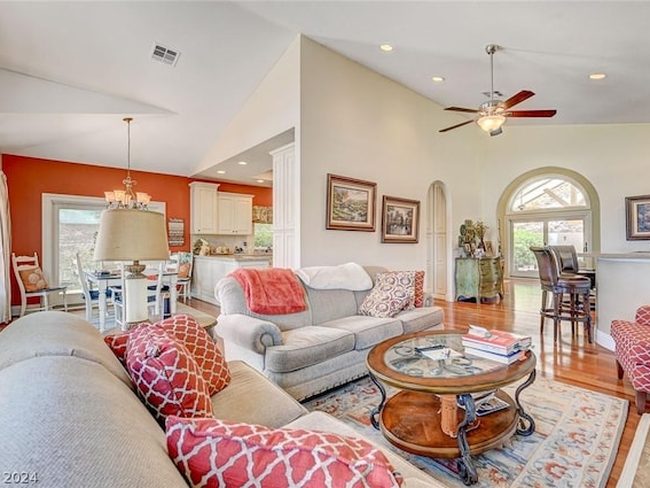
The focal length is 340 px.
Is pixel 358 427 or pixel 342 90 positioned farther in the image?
pixel 342 90

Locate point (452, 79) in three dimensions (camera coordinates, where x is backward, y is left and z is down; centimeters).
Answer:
(-480, -182, -235)

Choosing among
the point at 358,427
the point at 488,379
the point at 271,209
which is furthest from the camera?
the point at 271,209

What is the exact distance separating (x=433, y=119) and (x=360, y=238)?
2816mm

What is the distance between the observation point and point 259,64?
475cm

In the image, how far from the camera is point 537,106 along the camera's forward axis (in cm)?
513

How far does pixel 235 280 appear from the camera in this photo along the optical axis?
3.16 m

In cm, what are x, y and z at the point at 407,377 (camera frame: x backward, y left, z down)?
(-183, -45, 72)

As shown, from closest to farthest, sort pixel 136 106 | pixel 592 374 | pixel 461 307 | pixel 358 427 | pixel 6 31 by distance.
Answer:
pixel 358 427
pixel 592 374
pixel 6 31
pixel 136 106
pixel 461 307

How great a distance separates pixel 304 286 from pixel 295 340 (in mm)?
900

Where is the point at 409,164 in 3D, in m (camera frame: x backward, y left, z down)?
(-5.63, -1.42, -1.32)

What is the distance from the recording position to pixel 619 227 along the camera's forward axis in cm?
647

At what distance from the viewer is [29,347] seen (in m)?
1.03

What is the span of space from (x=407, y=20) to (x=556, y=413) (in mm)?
3761

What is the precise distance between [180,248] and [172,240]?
247 millimetres

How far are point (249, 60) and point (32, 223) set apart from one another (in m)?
4.66

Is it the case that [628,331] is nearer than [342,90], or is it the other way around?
[628,331]

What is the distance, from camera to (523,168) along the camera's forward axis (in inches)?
302

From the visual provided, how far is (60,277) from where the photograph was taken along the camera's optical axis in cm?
622

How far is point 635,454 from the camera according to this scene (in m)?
1.22

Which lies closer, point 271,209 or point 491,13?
point 491,13

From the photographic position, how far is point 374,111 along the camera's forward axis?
5.04 metres

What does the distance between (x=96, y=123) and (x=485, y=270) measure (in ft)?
22.7
